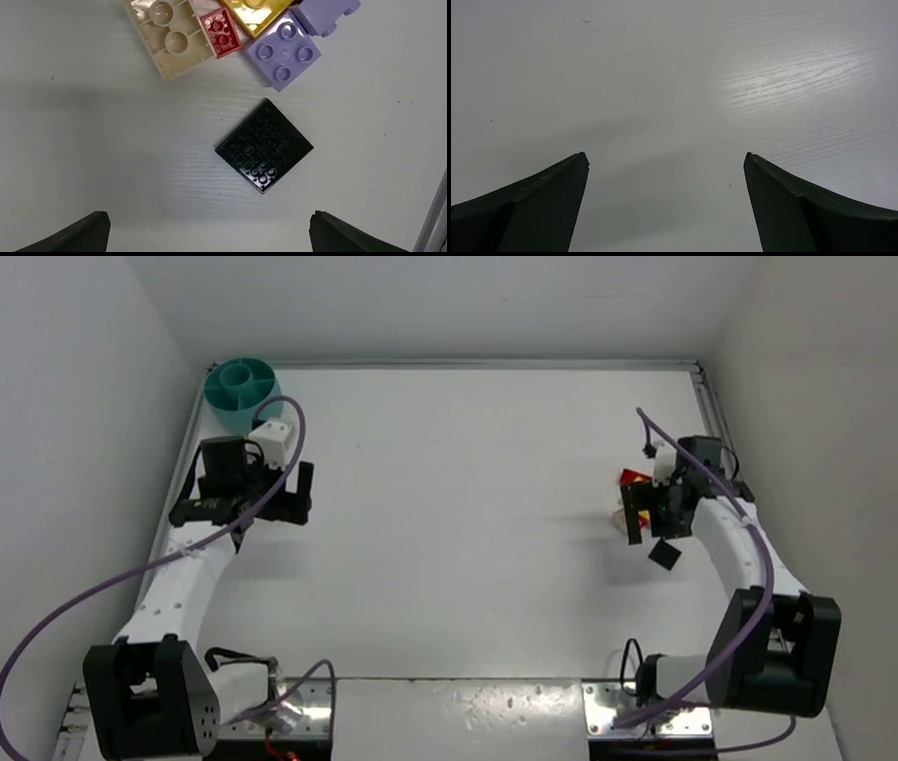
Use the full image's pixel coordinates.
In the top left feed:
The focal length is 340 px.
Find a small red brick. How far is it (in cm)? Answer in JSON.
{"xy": [221, 31], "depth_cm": 18.7}
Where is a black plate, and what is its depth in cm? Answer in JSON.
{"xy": [264, 145], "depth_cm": 22.3}
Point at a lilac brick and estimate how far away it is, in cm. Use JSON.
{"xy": [283, 50], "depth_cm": 18.6}
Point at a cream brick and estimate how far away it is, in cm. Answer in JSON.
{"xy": [170, 26], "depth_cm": 17.4}
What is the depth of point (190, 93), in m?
0.208
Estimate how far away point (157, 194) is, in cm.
23.2
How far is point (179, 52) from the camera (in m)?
0.179
